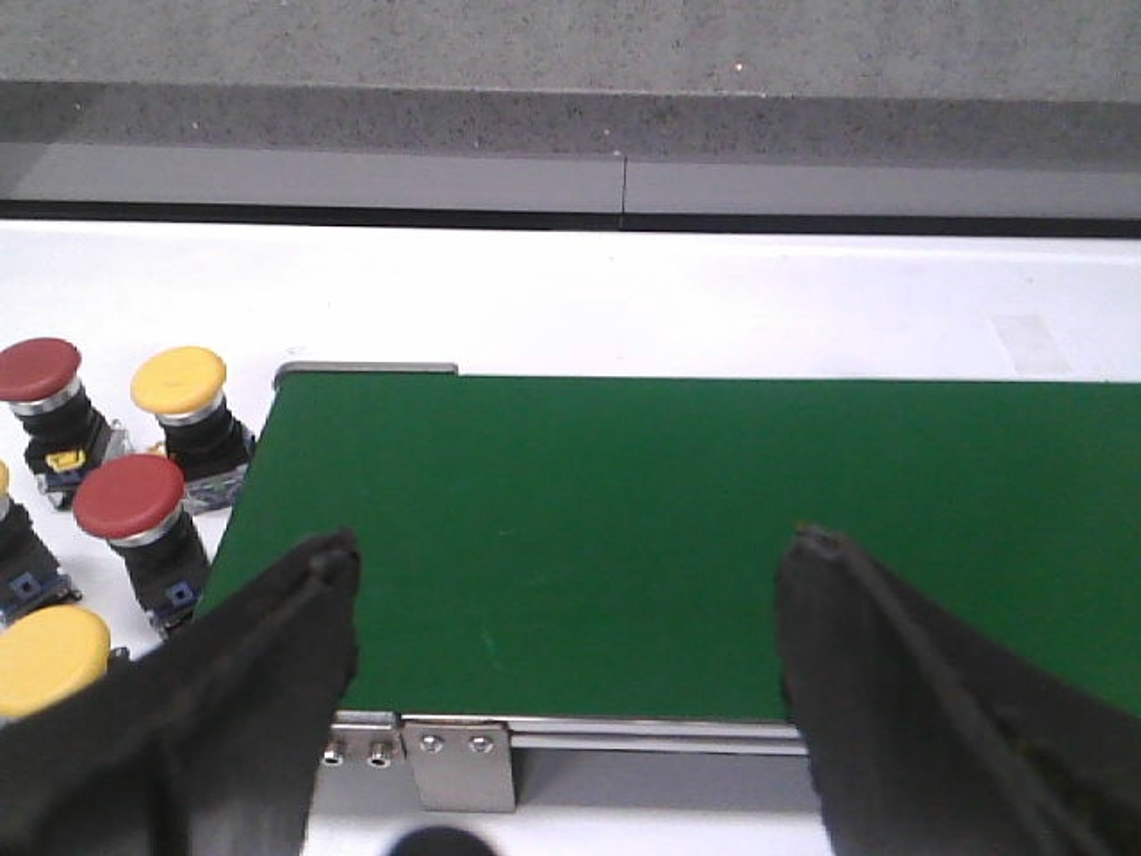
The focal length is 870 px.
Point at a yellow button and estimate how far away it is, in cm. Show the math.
Location: (175, 382)
Endpoints: (132, 380), (223, 380)
Size in the image = 223 − 132 = 91 px
Physical size ≈ 3.7 cm
Distance from the camera = focal length × physical size / size in the image = 870 × 3.7 / 91 = 35.4 cm
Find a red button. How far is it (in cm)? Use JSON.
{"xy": [132, 491], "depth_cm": 32.7}
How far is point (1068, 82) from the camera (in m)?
0.497
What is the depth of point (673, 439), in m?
0.351
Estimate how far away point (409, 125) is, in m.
0.522
